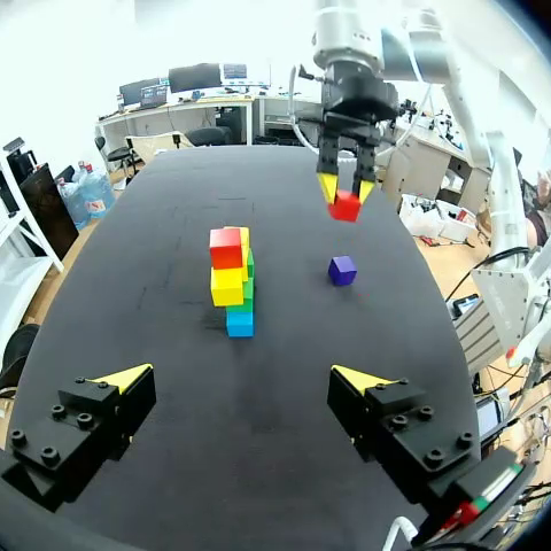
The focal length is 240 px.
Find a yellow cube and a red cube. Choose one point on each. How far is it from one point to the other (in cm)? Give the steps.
Yellow cube: pixel (225, 286), depth ≈ 23.1 cm
Red cube: pixel (225, 241), depth ≈ 22.8 cm
Gap across the image ≈ 4.3 cm
Depth gap = 23.1 − 22.8 = 0.3 cm
Distance = √(gap across the image² + depth gap²) = √(4.3² + 0.3²) = 4.3 cm
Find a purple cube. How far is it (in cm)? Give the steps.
Pixel: (342, 270)
Edge pixels: (342, 256), (342, 285)
Apparent size = 285 − 256 = 29 px
Physical size ≈ 4.2 cm
Depth = focal length × physical size ÷ apparent size = 240 × 4.2 ÷ 29 = 34.8 cm
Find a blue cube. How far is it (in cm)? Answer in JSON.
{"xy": [241, 326], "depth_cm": 27.5}
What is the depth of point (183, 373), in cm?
26.2
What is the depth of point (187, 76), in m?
1.983
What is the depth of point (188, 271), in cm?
36.6
